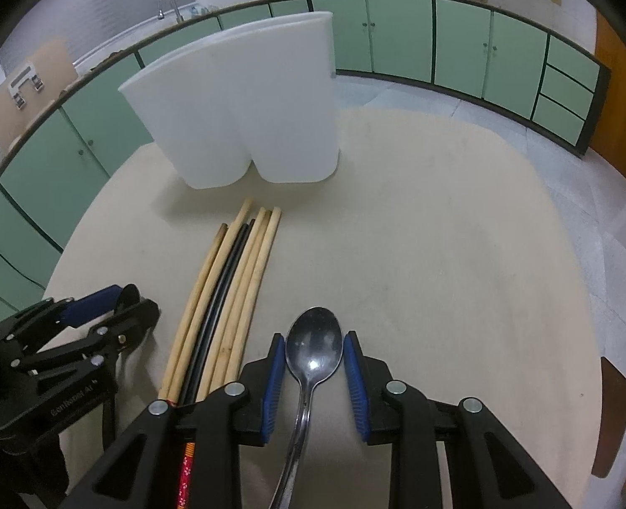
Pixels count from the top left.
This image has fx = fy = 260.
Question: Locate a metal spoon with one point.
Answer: (314, 353)

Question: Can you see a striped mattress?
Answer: no

